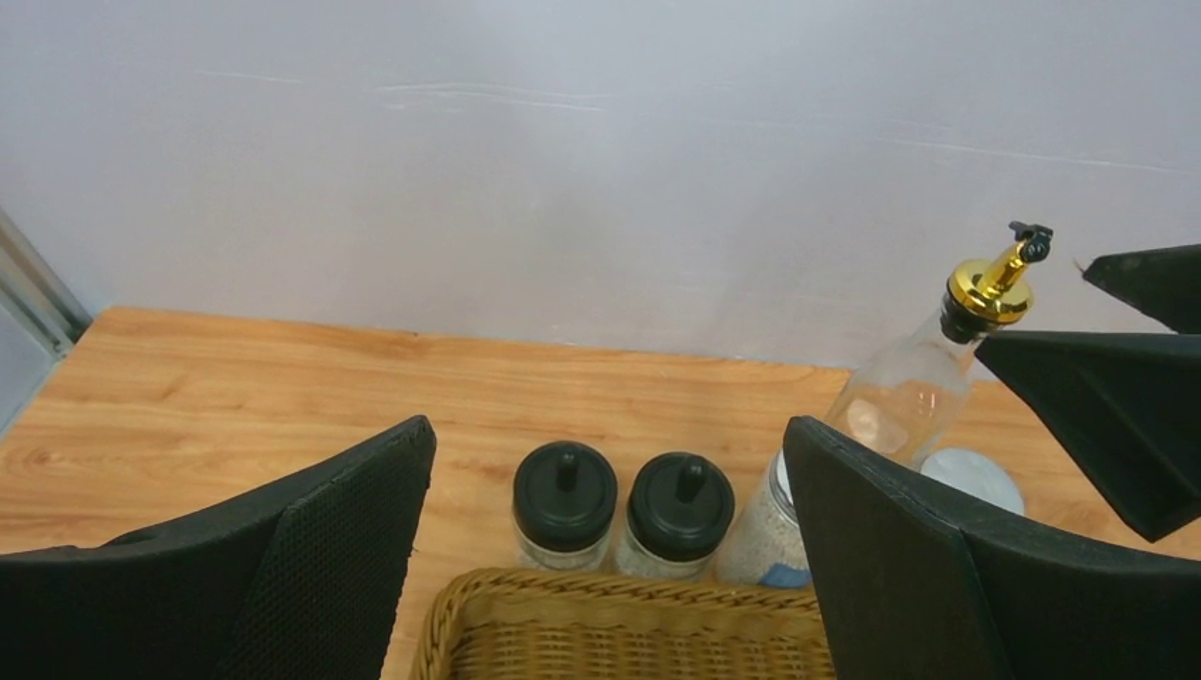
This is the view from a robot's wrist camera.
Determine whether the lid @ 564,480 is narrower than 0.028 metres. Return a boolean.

False

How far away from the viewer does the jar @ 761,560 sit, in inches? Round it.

15 inches.

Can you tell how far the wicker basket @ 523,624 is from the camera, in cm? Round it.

40 centimetres.

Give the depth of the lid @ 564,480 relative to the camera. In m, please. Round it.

0.34 metres.

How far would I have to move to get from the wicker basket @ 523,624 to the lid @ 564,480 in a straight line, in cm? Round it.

12 centimetres.

